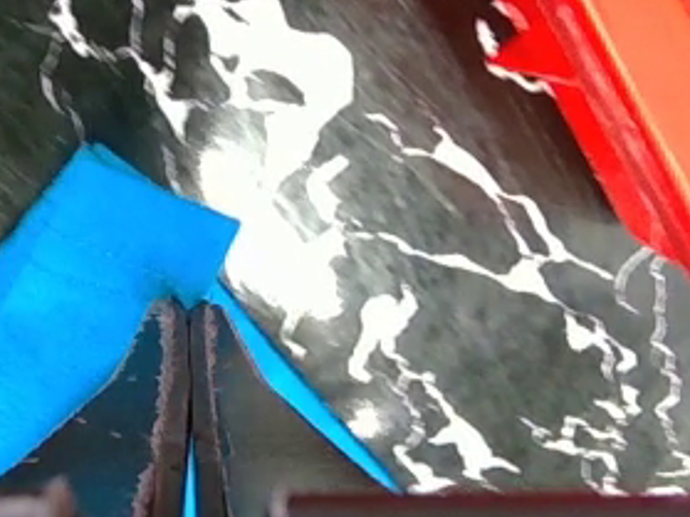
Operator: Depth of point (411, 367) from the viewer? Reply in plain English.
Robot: Somewhere near 23.0 cm.
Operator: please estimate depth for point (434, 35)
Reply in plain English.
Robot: About 20.9 cm from the camera.
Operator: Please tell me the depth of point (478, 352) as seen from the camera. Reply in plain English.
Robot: Somewhere near 23.3 cm.
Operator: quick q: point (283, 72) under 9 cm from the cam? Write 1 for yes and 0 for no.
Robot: 0
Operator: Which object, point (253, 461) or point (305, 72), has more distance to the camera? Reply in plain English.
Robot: The more distant is point (305, 72).
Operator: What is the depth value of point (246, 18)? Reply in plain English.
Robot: Maybe 19.8 cm.
